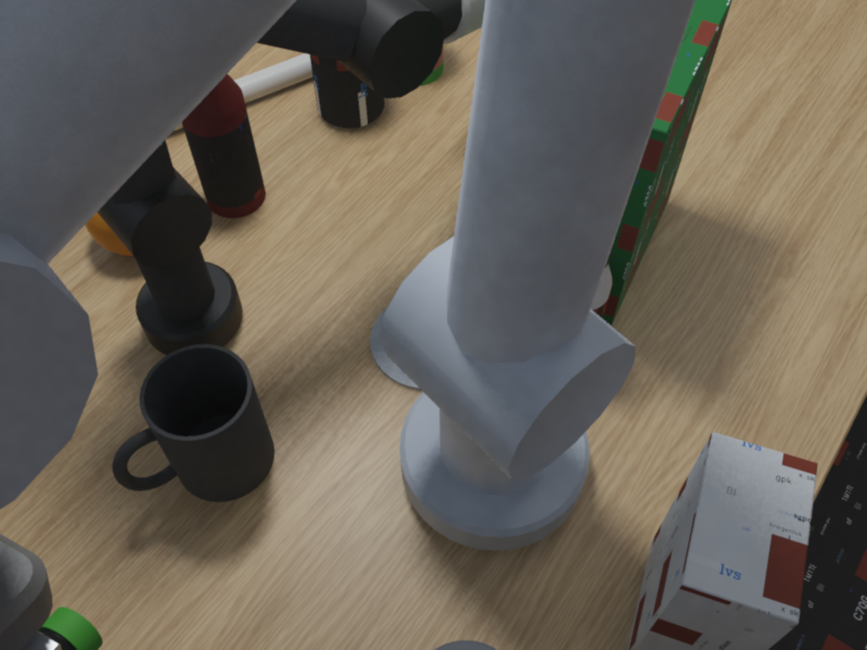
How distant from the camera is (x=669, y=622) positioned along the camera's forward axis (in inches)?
19.71

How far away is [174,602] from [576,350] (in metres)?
0.35

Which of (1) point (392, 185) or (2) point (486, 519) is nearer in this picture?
(2) point (486, 519)

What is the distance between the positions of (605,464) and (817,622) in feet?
3.19

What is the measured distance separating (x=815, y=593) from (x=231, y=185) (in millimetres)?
1202

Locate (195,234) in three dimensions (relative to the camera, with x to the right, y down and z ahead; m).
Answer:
(-0.175, -0.066, 0.640)

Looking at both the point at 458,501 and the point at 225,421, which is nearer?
the point at 458,501

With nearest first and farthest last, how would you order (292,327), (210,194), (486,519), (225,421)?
(486,519)
(225,421)
(292,327)
(210,194)

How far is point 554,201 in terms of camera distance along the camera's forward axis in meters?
0.39

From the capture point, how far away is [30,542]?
2.123 ft

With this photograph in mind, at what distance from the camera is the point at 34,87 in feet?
0.63

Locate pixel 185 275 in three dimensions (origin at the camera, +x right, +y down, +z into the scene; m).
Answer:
(-0.192, -0.038, 0.678)

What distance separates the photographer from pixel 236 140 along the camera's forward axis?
75.6cm

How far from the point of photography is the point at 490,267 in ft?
1.44

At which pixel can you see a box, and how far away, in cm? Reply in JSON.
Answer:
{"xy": [729, 553], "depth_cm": 46.1}

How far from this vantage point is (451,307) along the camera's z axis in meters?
0.49

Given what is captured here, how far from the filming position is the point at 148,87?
208 millimetres

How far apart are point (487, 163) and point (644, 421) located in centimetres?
37.0
